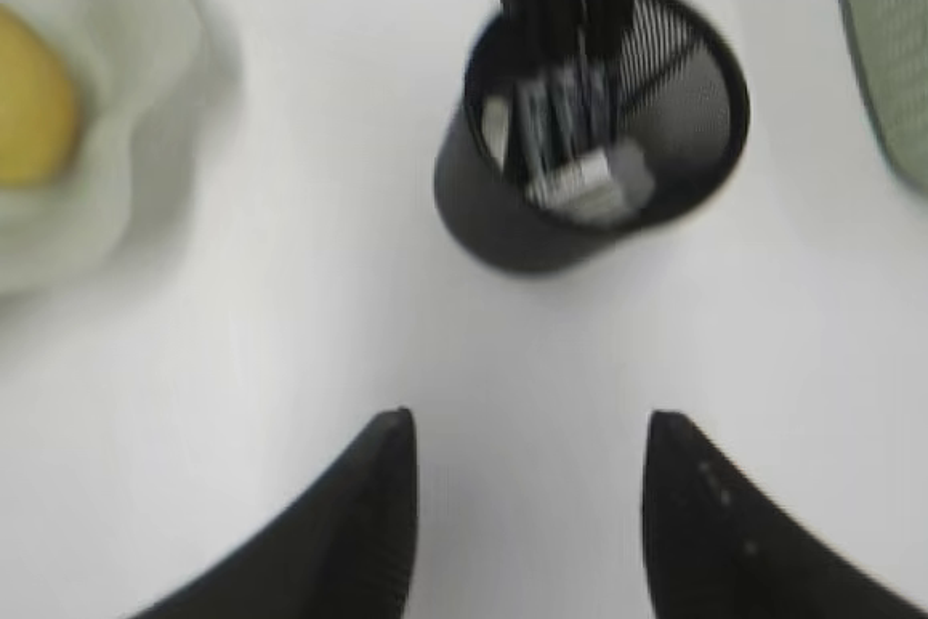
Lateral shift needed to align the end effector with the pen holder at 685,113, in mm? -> 49mm right, more or less.
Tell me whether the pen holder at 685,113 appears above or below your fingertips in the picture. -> The pen holder at 685,113 appears above the fingertips in the picture.
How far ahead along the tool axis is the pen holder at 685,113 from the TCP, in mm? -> 144mm forward.
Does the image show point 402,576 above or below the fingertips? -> Point 402,576 appears below the fingertips in the image.
